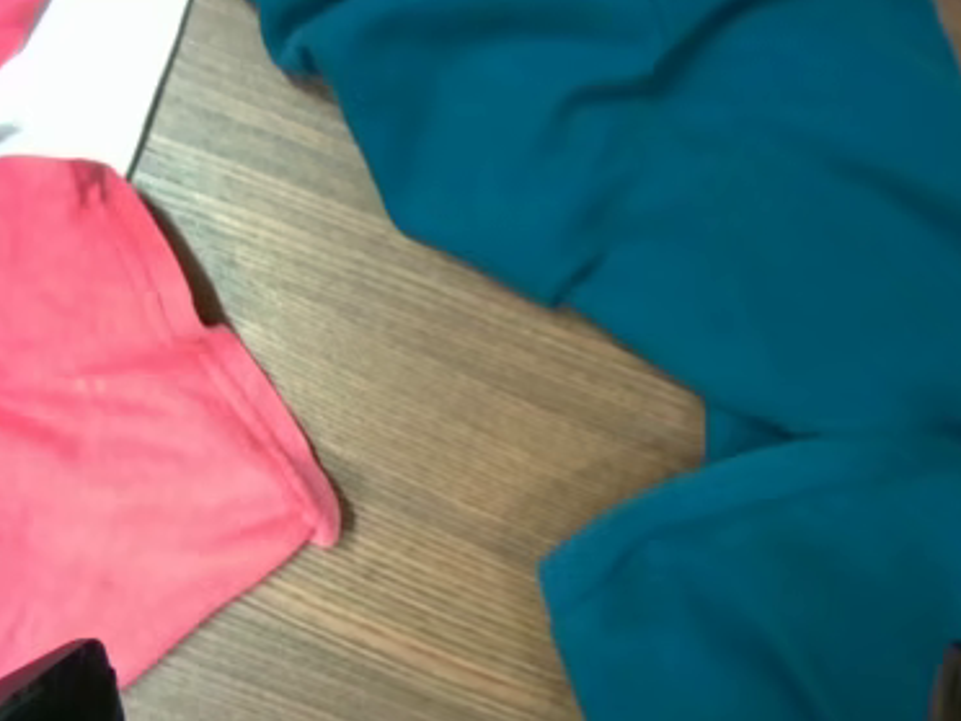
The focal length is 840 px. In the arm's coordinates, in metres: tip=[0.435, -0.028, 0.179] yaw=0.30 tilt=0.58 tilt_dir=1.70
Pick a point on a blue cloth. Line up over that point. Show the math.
Blue cloth: pixel (675, 125)
Where the gripper would land: (464, 552)
Gap right in the picture ≈ 0.071 m
Gap up in the picture ≈ 0.149 m
Picture right, in the arm's axes = (cos(yaw), sin(yaw)) = (cos(0.30), sin(0.30)) = (0.955, 0.296)
Picture up, in the arm's axes = (-sin(yaw), cos(yaw)) = (-0.296, 0.955)
Move = gap right · picture right + gap up · picture up = 0.071 · (0.955, 0.296) + 0.149 · (-0.296, 0.955) = (0.024, 0.163) m
New position = tip + move = (0.435, -0.028) + (0.024, 0.163) = (0.459, 0.135) m
Length of the move = √(0.024² + 0.163²) = 0.165 m
Lined up to begin with (within 0.02 m)? 0.165 ≥ 0.02, so no
